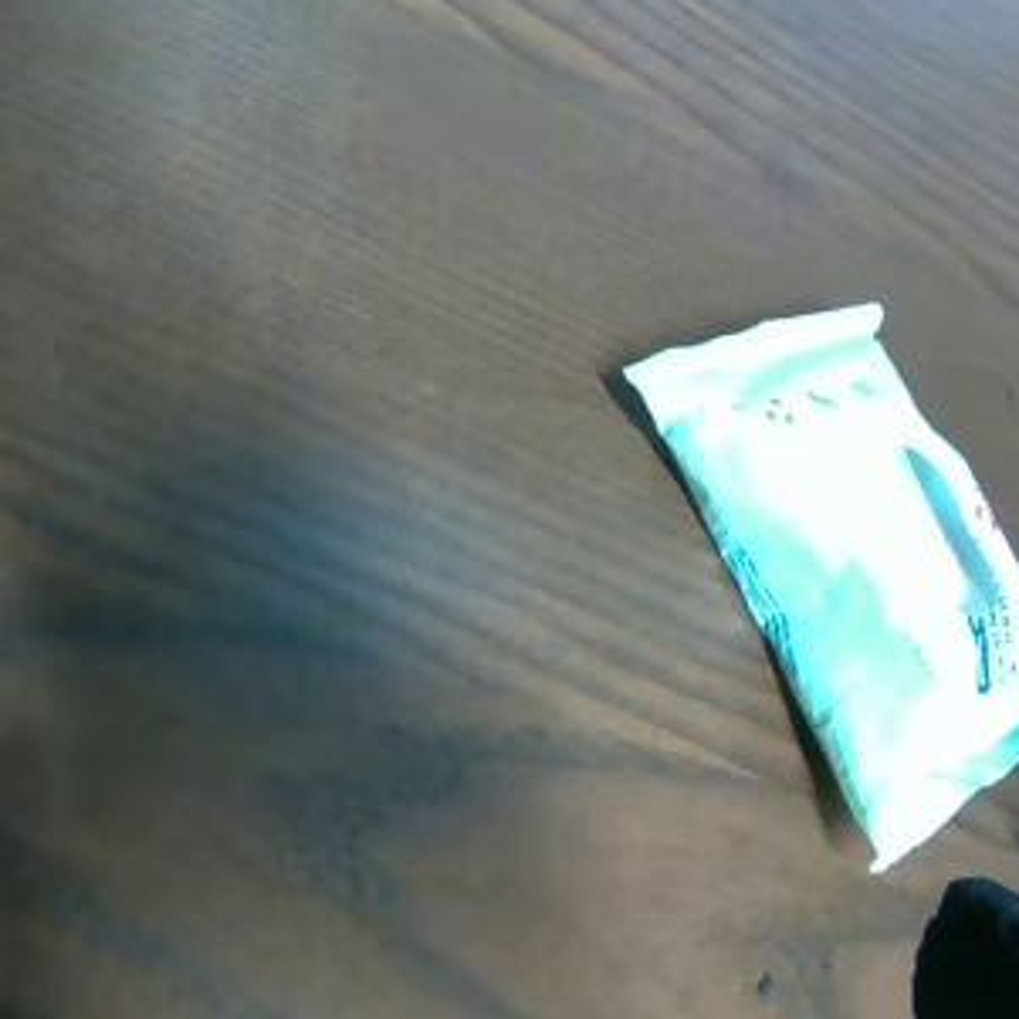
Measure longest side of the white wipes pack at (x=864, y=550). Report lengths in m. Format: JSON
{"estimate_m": 0.119}
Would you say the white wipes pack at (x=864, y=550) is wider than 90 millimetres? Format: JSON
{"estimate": false}
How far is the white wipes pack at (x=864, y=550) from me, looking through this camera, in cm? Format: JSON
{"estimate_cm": 24.4}
